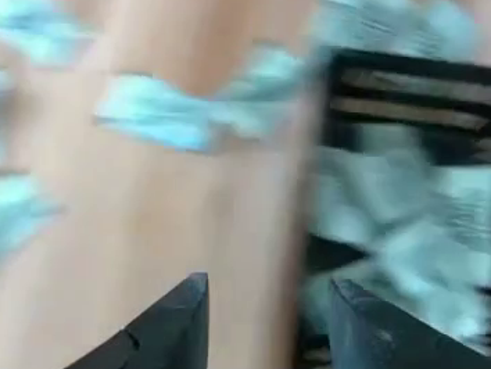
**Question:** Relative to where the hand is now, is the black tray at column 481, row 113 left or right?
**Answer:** Right, judging by the image.

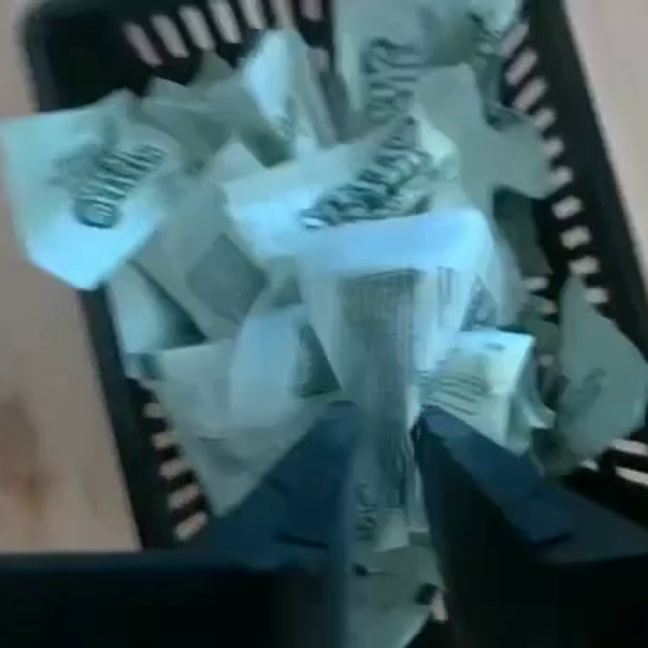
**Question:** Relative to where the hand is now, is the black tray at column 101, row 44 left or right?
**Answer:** Left, judging by the image.

